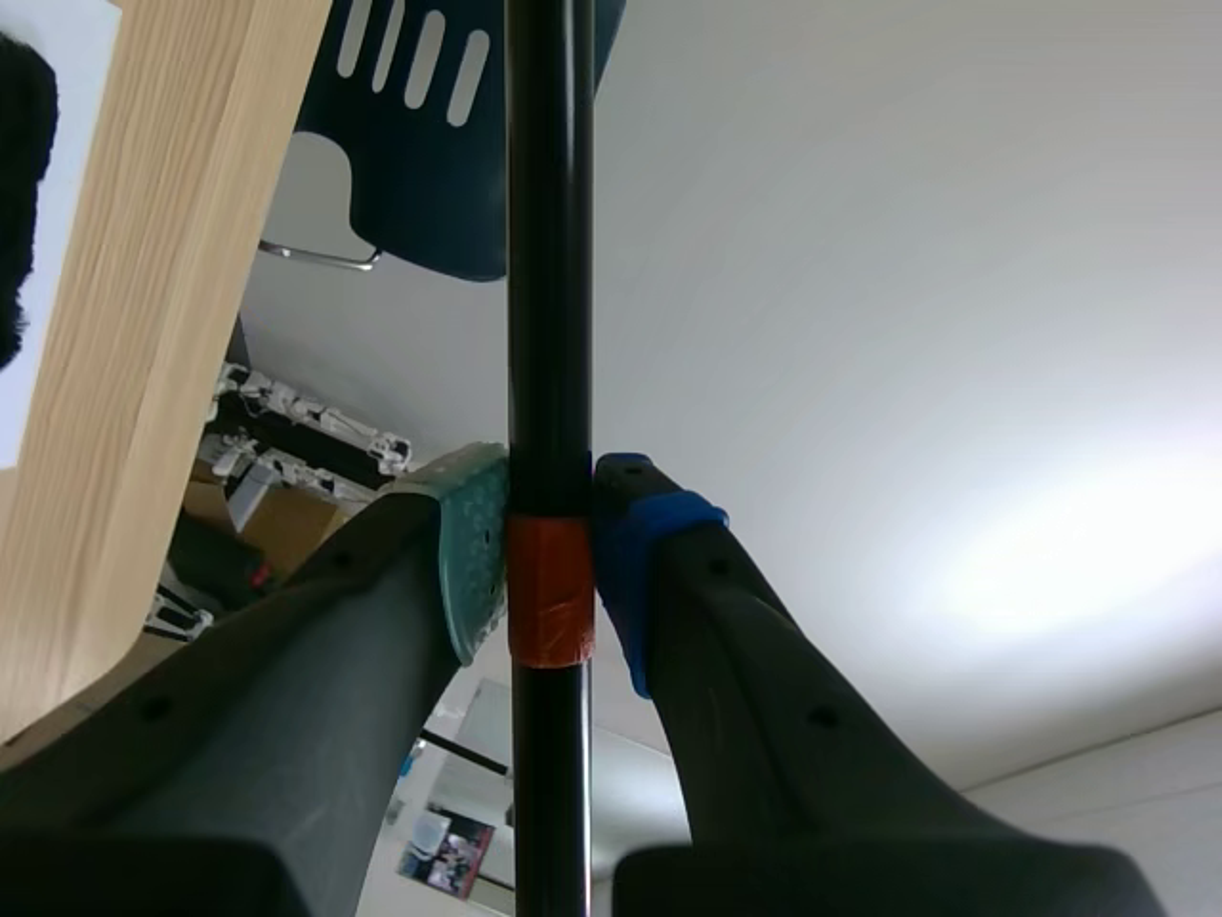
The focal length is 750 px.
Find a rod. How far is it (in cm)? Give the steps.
Position in the image: (548, 33)
Endpoints: (510, 458), (589, 458)
Apparent size = 589 - 510 = 79 px
Real size ≈ 1.2 cm
Distance = focal length · real size / apparent size = 750 · 1.2 / 79 = 11.4 cm
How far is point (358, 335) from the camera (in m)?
1.68
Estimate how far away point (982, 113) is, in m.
0.99
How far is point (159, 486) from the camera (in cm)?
48.9
